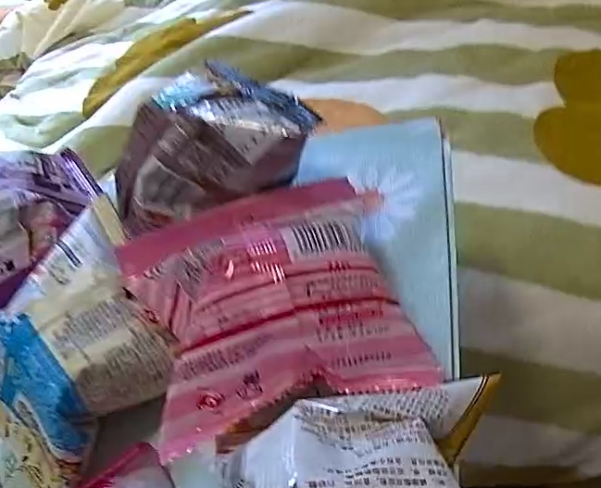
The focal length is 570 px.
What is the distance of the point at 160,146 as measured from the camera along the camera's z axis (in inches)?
11.07

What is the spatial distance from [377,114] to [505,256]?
25.8cm

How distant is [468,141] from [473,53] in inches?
7.13

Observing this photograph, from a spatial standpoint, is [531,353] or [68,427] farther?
[531,353]

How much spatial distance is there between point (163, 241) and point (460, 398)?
167mm

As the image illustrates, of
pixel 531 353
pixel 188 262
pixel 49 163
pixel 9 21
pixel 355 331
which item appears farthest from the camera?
pixel 9 21

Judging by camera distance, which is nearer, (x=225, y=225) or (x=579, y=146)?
(x=225, y=225)

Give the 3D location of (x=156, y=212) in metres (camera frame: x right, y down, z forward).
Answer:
(-0.074, -0.018, 0.289)

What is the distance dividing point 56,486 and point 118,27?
1.035 metres

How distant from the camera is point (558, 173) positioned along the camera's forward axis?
1.793 feet

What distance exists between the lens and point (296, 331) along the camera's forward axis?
0.220 meters

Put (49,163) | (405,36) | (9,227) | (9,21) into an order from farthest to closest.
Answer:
(9,21), (405,36), (49,163), (9,227)

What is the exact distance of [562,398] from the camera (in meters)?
0.505

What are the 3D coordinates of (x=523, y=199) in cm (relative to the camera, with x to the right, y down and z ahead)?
(22.0, -5.1, 54.0)

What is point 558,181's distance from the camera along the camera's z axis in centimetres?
54.1

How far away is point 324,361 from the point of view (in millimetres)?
216

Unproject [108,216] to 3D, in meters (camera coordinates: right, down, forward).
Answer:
(-0.109, -0.019, 0.314)

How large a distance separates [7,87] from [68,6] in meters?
0.221

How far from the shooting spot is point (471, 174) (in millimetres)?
577

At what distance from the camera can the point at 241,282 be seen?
22.8cm

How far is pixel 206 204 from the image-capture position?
29.9 centimetres

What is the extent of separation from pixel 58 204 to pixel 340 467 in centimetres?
26.0

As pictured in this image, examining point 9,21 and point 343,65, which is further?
point 9,21
